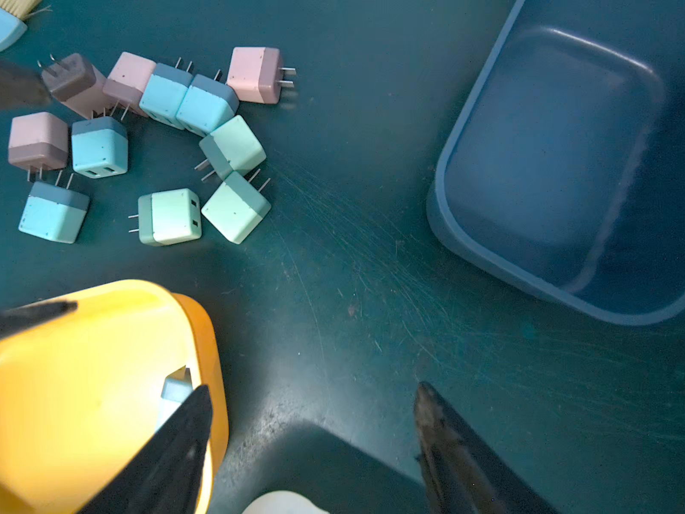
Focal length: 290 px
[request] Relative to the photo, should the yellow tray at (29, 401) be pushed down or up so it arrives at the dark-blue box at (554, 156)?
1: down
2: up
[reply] 2
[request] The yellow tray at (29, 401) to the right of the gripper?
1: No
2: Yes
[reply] 1
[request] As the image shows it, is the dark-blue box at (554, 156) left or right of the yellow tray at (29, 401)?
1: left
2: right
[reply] 2
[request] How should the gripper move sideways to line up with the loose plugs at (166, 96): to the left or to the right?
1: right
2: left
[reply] 2
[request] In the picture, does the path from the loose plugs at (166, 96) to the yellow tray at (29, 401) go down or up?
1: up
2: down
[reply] 2
